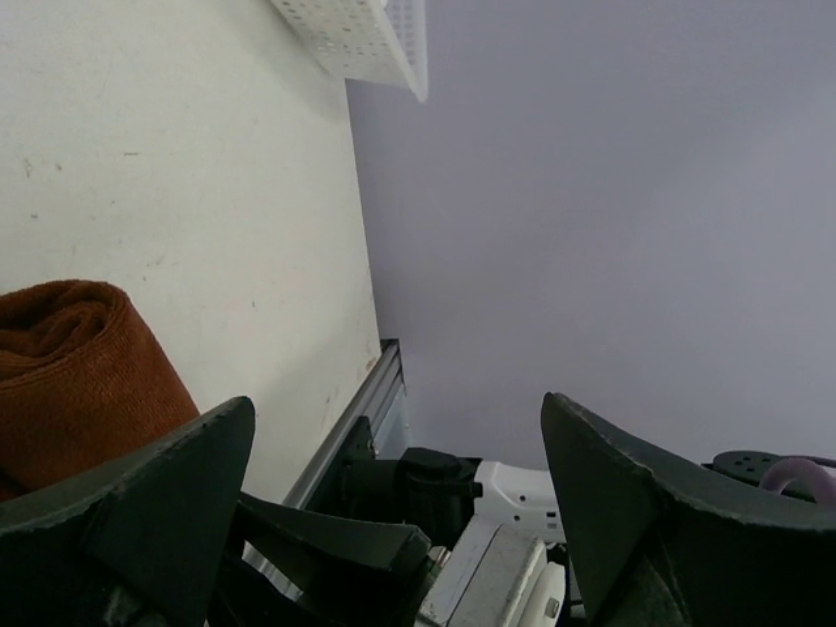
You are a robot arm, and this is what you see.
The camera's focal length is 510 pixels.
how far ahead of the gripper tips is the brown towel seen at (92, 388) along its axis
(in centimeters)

About 1.2 centimeters.

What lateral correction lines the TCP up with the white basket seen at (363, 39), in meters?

That's 0.045 meters left.

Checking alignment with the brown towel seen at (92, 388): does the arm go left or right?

The brown towel seen at (92, 388)? left.

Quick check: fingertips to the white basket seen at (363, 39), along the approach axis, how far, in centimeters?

40.2 centimeters.

